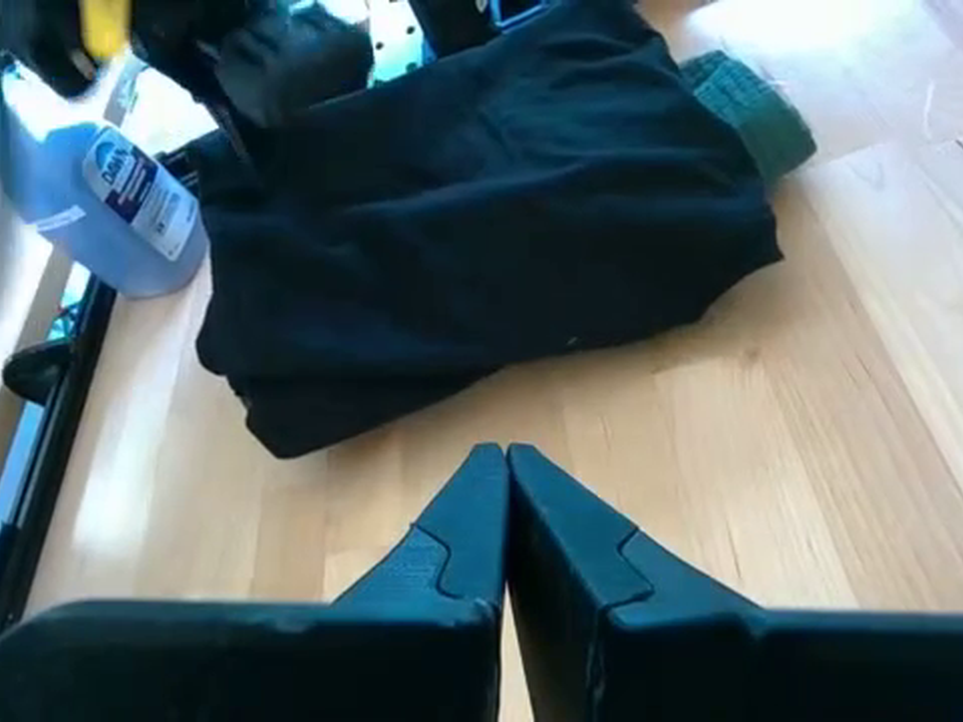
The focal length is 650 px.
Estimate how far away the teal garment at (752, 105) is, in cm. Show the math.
Actual span ≈ 2.6 cm
Endpoints: (731, 123), (773, 89)
Span in pixels = √((773 - 731)² + (123 - 89)²) = 54 px
Distance from the camera = focal length · actual span / span in pixels = 650 · 2.6 / 54 = 31.3 cm
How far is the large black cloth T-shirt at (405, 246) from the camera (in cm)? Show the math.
Actual span ≈ 27.4 cm
Endpoints: (206, 322), (725, 124)
Span in pixels = √((725 - 206)² + (322 - 124)²) = 555 px
Distance from the camera = focal length · actual span / span in pixels = 650 · 27.4 / 555 = 32.1 cm
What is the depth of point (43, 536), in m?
0.458
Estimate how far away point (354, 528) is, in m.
0.347
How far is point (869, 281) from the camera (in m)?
0.293
